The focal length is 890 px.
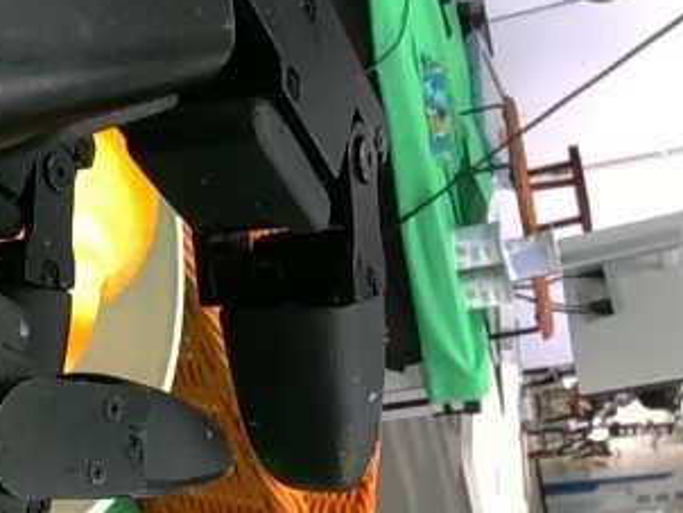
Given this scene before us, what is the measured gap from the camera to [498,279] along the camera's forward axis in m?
1.091

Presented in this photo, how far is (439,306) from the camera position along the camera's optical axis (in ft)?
3.513

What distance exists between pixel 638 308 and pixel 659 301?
37mm

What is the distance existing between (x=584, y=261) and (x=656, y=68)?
59.8cm

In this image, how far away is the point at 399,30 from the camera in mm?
989

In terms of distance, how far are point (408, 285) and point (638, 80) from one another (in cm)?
122.4

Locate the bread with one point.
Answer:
[107, 213]

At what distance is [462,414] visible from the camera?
122.7 centimetres

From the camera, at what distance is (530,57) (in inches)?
83.20

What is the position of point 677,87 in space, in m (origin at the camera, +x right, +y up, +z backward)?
(0.735, 0.371, -2.054)

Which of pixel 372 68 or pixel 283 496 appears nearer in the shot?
pixel 283 496

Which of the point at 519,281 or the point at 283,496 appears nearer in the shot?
the point at 283,496

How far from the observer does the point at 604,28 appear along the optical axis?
2.049m

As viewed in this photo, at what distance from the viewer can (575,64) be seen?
2.107 metres

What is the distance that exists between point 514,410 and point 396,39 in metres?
0.990

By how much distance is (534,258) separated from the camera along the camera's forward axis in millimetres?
1092

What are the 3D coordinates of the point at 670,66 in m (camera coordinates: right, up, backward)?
(0.710, 0.410, -2.026)
